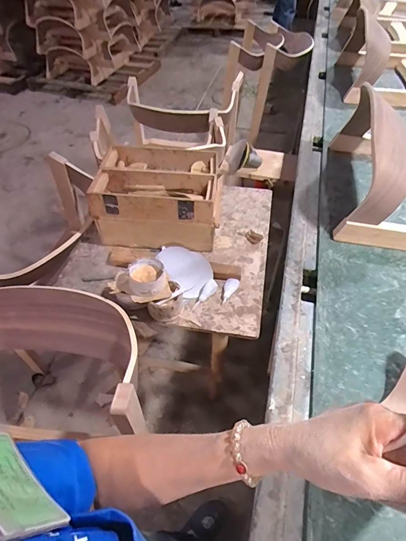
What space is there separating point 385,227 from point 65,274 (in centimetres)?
84.8

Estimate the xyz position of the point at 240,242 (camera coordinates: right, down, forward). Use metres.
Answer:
(0.105, -0.080, 0.952)

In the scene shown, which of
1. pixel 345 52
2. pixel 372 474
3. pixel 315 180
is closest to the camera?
pixel 372 474

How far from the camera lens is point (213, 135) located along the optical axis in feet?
4.349

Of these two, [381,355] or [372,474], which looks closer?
[372,474]

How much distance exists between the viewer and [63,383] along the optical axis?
1.367 m

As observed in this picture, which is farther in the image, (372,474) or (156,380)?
(156,380)

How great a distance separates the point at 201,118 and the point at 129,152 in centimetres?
62.5

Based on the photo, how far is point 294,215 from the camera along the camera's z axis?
0.990 meters

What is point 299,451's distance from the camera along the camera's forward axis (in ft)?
0.833

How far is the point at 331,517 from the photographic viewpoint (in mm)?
512

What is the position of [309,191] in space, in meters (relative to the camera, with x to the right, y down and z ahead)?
(0.340, -0.254, 1.072)

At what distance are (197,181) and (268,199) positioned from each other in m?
0.283

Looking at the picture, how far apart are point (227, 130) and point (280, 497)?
1.466 m

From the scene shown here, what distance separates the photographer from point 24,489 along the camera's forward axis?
0.228m

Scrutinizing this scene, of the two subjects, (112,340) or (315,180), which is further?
(315,180)

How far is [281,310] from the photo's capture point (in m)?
0.776

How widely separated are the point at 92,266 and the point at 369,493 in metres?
0.788

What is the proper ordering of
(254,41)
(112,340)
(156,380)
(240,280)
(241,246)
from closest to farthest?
1. (112,340)
2. (240,280)
3. (241,246)
4. (156,380)
5. (254,41)

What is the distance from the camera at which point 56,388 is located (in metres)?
1.363

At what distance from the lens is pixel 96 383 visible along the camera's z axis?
1384 mm

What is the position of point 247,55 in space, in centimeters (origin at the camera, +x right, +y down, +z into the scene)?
(25.8, -126.8, 198.0)

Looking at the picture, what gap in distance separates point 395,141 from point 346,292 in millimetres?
398
